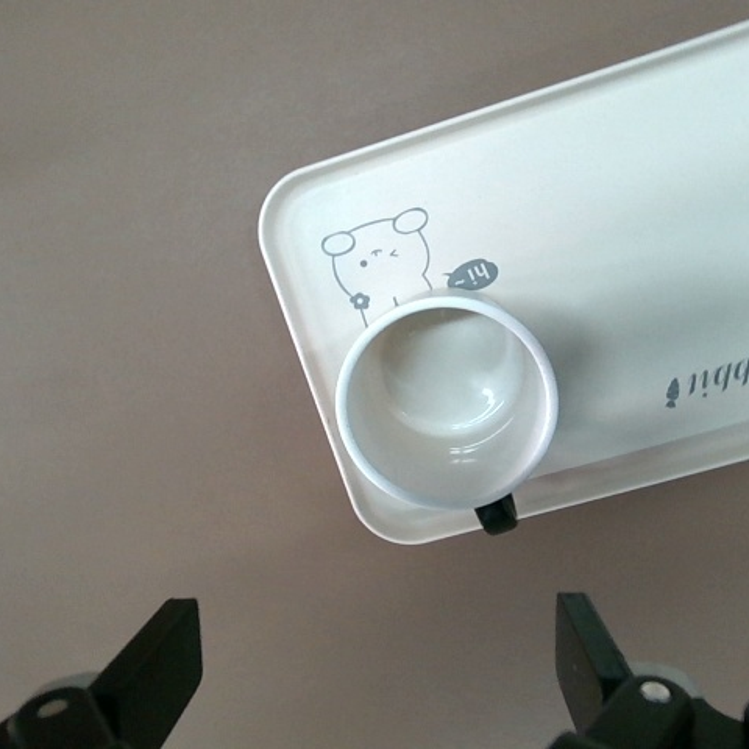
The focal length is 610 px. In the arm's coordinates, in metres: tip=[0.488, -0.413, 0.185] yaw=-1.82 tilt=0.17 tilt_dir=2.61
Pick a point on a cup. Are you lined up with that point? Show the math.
Cup: at (448, 389)
Going straight down, the gripper lands at: (417, 408)
Error right in the picture ~ 0.017 m
Error up in the picture ~ 0.011 m
Picture right, in the arm's axes = (cos(yaw), sin(yaw)) = (cos(-1.82), sin(-1.82)) = (-0.247, -0.969)
Picture up, in the arm's axes = (-sin(yaw), cos(yaw)) = (0.969, -0.247)
Move = error right * picture right + error up * picture up = 0.017 * (-0.247, -0.969) + 0.011 * (0.969, -0.247) = (0.006, -0.019) m
Goal = tip + move = (0.488, -0.413) + (0.006, -0.019) = (0.494, -0.432) m
Distance to move = sqrt(0.006**2 + (-0.019)**2) = 0.01992 m
Lined up (within 0.02 m)? 0.01992 < 0.02, so yes
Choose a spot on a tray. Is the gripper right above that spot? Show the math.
Tray: at (662, 206)
Going straight down, the gripper lands at: (417, 408)
Error right in the picture ~ 0.130 m
Error up in the picture ~ 0.108 m
Picture right, in the arm's axes = (cos(yaw), sin(yaw)) = (cos(-1.82), sin(-1.82)) = (-0.247, -0.969)
Picture up, in the arm's axes = (-sin(yaw), cos(yaw)) = (0.969, -0.247)
Move = error right * picture right + error up * picture up = 0.130 * (-0.247, -0.969) + 0.108 * (0.969, -0.247) = (0.073, -0.153) m
Goal = tip + move = (0.488, -0.413) + (0.073, -0.153) = (0.561, -0.566) m
Distance to move = sqrt(0.073**2 + (-0.153)**2) = 0.170 m
Lined up (within 0.02 m)? 0.170 >= 0.02, so no
